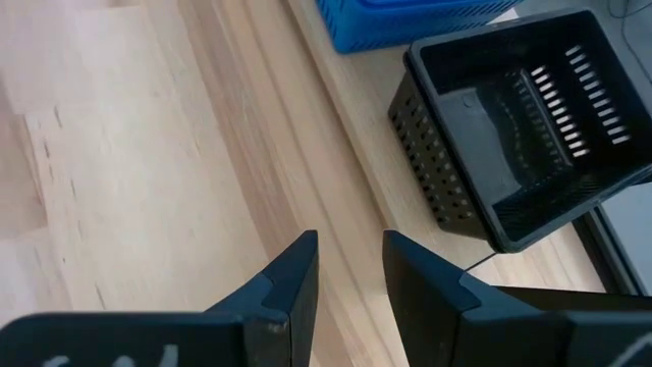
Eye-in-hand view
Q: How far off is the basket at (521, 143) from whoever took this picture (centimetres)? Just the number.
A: 24.3
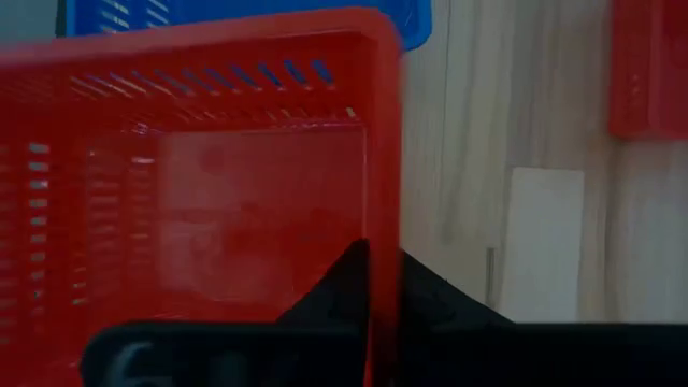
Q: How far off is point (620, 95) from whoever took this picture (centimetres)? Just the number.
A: 20.3
